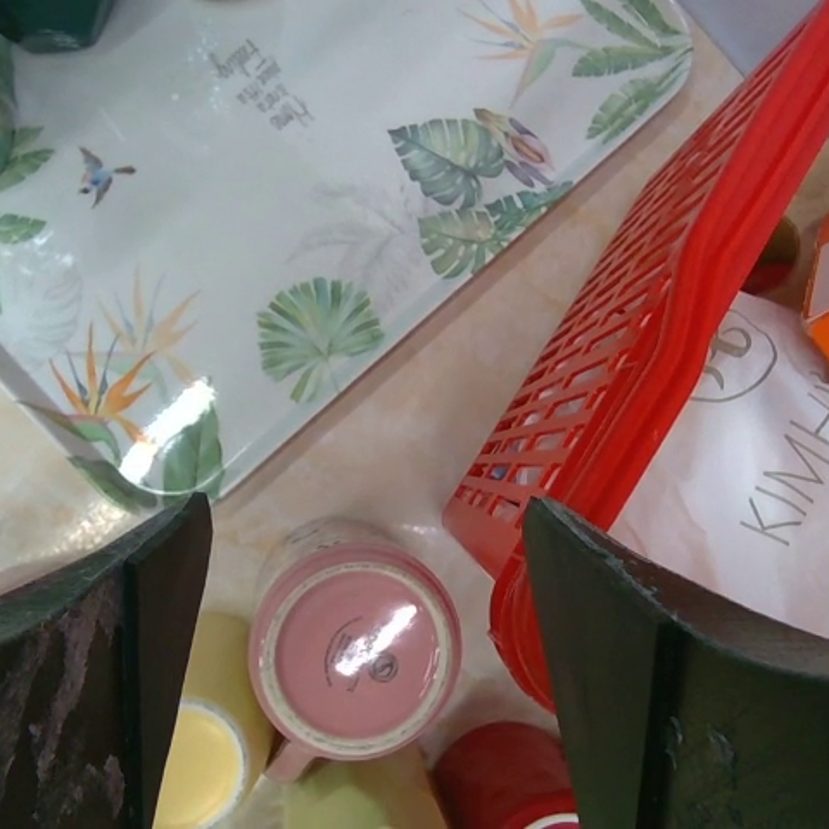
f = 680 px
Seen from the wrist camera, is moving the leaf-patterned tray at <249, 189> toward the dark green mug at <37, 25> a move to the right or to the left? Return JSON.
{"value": "left"}

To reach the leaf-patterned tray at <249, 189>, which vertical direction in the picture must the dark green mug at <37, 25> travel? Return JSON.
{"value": "down"}

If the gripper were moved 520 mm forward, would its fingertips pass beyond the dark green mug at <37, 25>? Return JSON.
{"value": true}

